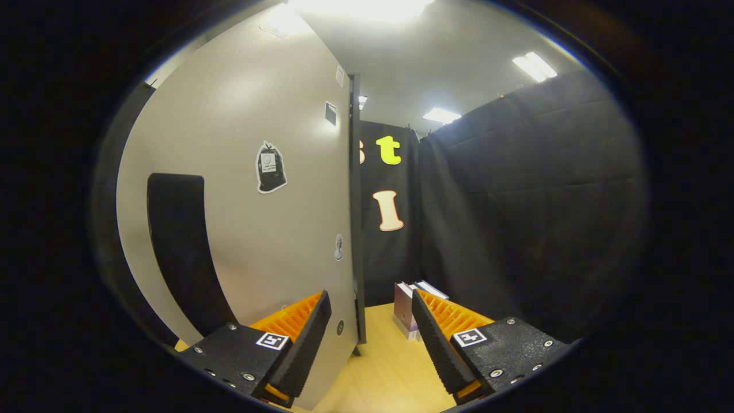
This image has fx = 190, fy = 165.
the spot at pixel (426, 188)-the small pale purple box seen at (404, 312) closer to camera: The small pale purple box seen at (404, 312)
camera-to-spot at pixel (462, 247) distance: 1.031 m
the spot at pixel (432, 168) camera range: 1.414 m
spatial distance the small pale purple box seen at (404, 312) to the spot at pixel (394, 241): 0.752 m
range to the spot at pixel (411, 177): 1.536 m
